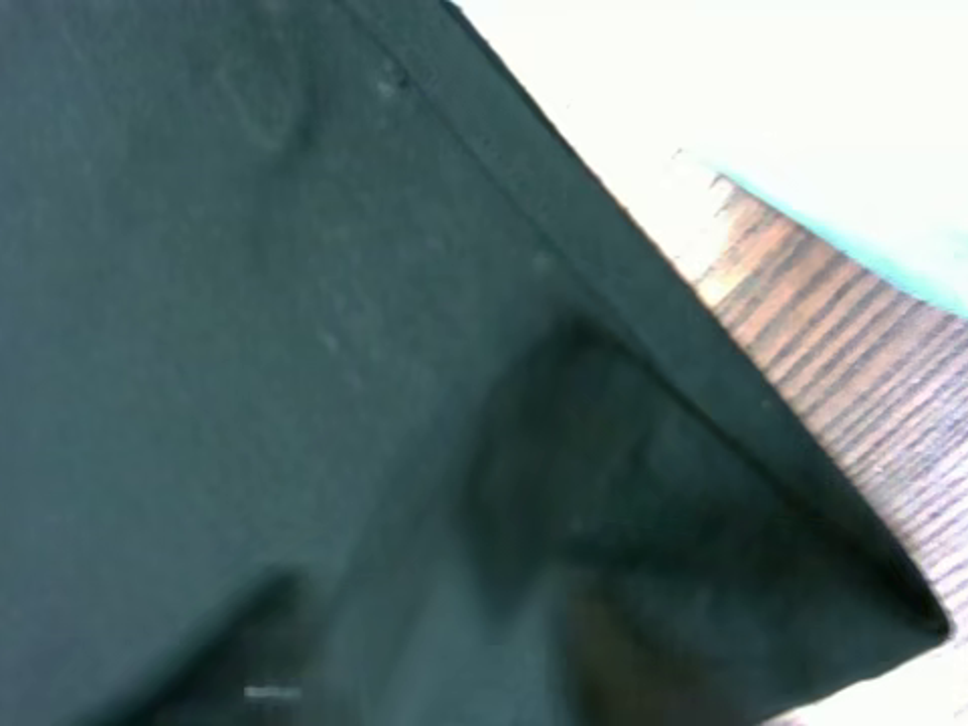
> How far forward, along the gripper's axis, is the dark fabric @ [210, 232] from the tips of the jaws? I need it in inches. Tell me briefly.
Looking down the gripper's axis, the fingertips are behind the dark fabric @ [210, 232] by 4.7 inches.
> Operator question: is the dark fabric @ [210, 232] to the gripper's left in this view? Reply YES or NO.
YES
